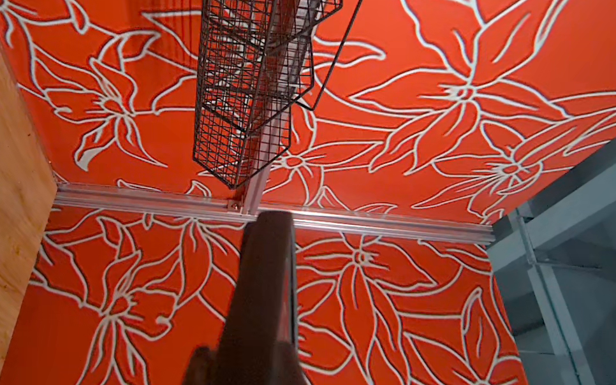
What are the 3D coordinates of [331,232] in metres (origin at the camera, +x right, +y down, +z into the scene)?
(0.042, 0.076, 0.982)

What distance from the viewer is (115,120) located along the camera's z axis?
67.0cm

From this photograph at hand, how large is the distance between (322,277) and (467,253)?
336mm

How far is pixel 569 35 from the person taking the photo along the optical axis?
584 mm

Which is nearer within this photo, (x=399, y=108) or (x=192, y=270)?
(x=399, y=108)

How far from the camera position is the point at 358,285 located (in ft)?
3.094

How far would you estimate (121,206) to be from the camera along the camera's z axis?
0.866 m

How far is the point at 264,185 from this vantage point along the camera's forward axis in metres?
0.832

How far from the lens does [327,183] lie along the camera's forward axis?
87.0 cm

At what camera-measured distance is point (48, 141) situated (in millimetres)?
701

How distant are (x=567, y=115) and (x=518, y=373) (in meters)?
0.480

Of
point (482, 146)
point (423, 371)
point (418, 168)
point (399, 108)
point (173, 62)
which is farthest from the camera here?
point (423, 371)

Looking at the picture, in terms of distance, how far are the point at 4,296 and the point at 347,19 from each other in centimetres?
61.9

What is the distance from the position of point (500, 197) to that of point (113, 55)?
0.776 meters

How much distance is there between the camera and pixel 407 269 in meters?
0.990

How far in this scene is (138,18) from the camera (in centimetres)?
50.2

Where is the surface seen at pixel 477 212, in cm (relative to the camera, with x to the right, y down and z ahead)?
(34.2, 2.9, 99.7)

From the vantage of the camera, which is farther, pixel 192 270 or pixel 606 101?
pixel 192 270

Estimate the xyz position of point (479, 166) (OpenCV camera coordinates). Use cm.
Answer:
(29.4, -5.2, 83.6)

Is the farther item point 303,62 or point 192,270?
point 192,270

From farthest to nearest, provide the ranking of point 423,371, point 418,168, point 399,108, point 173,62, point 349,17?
point 423,371 > point 418,168 > point 399,108 > point 173,62 > point 349,17

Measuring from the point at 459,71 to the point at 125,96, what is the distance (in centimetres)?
49.0

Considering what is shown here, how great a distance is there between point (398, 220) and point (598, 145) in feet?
1.219
